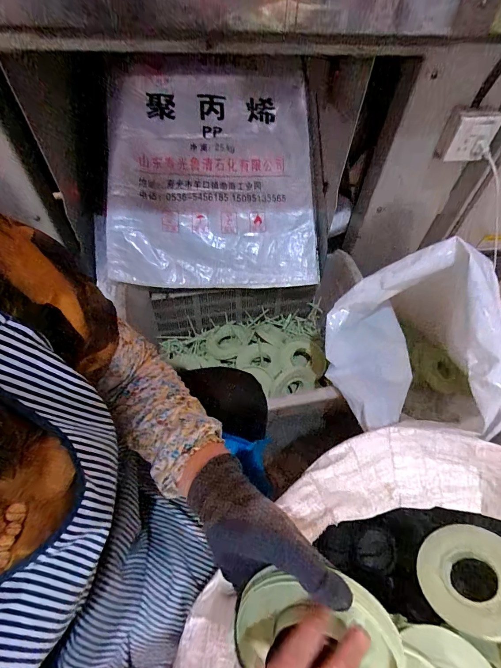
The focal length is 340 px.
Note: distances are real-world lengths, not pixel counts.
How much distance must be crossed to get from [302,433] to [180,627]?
0.529 metres

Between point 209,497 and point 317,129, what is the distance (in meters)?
1.046

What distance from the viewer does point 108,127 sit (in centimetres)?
87.3

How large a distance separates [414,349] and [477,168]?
50.9 centimetres

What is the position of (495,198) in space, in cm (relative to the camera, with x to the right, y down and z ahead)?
(54.5, -30.2, 75.5)

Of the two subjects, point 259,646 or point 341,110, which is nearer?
point 259,646

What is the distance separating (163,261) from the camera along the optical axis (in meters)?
0.909

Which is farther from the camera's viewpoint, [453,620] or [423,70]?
[423,70]

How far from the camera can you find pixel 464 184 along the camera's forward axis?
29.69 inches

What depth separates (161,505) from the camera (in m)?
0.462

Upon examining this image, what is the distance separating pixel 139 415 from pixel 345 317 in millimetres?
503

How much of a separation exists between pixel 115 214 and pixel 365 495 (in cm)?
84.5

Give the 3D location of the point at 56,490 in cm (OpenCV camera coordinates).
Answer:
(-15.1, 12.2, 26.4)

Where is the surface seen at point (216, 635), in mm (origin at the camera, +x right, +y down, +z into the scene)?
(-37, 328, 368)

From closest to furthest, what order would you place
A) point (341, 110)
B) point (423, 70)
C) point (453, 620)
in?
point (453, 620) → point (423, 70) → point (341, 110)

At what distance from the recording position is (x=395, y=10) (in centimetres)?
52.7

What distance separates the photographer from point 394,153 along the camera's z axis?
751mm

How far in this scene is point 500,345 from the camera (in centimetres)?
54.0

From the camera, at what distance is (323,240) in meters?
1.002

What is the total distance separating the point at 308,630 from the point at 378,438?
0.281 meters

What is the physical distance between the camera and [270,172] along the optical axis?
968 mm

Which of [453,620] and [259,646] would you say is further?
[453,620]

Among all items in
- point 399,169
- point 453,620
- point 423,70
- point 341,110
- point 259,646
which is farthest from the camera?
point 341,110
